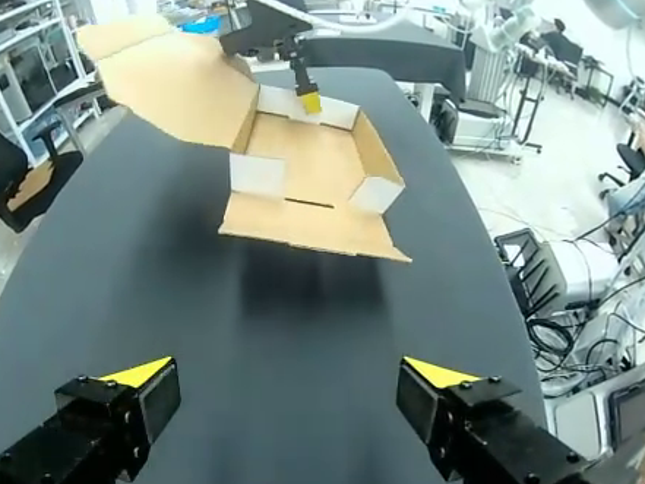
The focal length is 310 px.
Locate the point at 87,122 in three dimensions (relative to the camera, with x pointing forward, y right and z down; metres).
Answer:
(2.679, -2.746, -1.506)

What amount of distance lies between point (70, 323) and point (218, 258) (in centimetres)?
20.1

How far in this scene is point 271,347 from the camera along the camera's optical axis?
0.833 feet

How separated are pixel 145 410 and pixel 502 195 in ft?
6.10

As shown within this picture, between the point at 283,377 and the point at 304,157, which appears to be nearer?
the point at 283,377

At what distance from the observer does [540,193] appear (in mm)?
1574

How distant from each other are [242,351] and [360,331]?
10.6cm

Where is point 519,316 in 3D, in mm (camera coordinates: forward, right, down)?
(266, 207, 73)

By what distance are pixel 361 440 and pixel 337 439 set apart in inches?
0.77

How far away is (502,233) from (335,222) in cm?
140.8

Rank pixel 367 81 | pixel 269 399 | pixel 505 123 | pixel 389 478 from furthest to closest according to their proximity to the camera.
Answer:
1. pixel 505 123
2. pixel 367 81
3. pixel 269 399
4. pixel 389 478

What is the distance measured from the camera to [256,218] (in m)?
0.23

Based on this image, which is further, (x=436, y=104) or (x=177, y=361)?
(x=436, y=104)

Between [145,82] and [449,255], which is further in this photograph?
[449,255]

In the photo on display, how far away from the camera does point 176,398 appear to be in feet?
0.32

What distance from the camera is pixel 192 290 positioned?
29.3cm

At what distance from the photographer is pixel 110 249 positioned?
1.095 feet

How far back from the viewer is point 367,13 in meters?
1.59

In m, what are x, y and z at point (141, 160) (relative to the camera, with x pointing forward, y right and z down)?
(0.475, -0.323, -0.154)

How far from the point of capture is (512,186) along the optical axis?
1.60m

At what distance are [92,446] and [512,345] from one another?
317mm

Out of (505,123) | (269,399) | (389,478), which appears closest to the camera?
(389,478)

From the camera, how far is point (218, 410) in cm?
21.5
